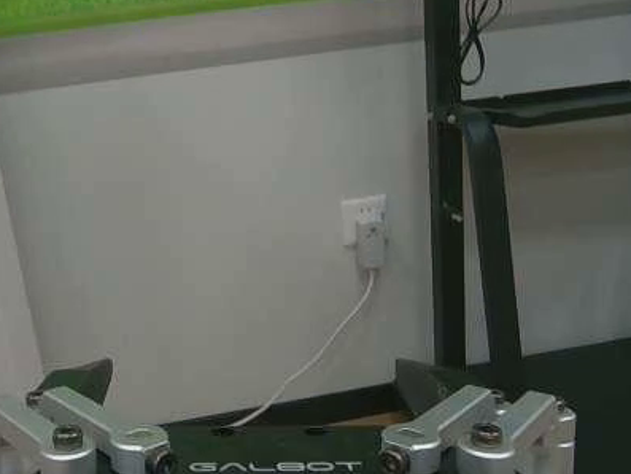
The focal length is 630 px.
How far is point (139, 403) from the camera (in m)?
1.16
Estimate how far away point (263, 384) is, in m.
1.18
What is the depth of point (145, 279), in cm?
109.7
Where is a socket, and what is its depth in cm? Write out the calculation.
Pixel: (367, 210)
Opposite edges: (342, 220), (383, 220)
Span in the image = 383 − 342 = 41 px
Real span ≈ 7.2 cm
Distance from the camera = focal length × real span / span in the image = 630 × 7.2 / 41 = 110.6 cm
